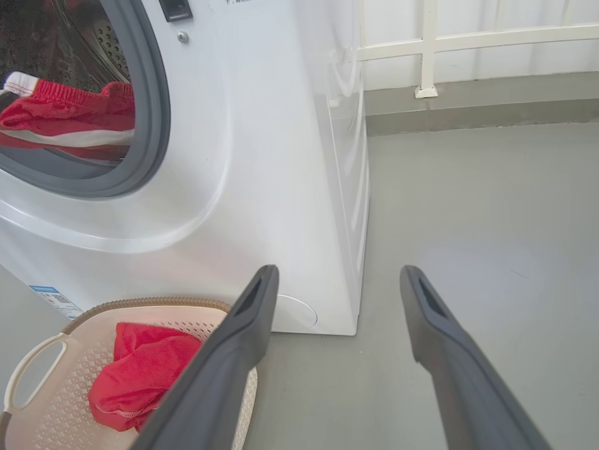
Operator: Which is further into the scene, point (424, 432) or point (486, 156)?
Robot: Of point (424, 432) and point (486, 156), the more distant from the viewpoint is point (486, 156).
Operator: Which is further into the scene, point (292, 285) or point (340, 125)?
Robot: Of point (292, 285) and point (340, 125), the more distant from the viewpoint is point (292, 285).
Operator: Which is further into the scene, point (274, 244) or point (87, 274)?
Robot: Of point (274, 244) and point (87, 274), the more distant from the viewpoint is point (87, 274).
